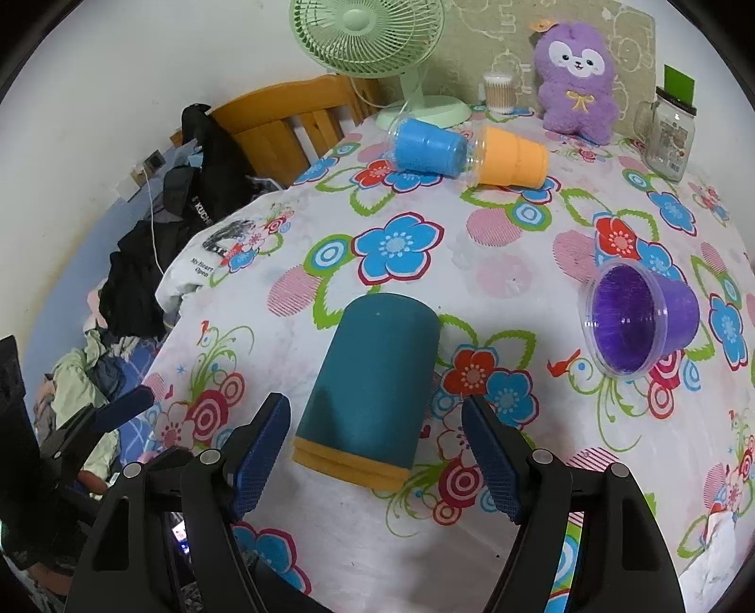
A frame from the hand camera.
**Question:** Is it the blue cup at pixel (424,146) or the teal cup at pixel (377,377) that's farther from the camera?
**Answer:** The blue cup.

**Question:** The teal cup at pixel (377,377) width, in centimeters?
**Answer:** Approximately 6.2 cm.

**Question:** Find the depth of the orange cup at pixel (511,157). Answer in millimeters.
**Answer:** Approximately 227 mm.

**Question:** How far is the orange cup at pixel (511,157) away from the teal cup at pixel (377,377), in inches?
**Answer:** Approximately 9.6 in.

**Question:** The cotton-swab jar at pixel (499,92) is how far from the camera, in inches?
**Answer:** Approximately 13.9 in.

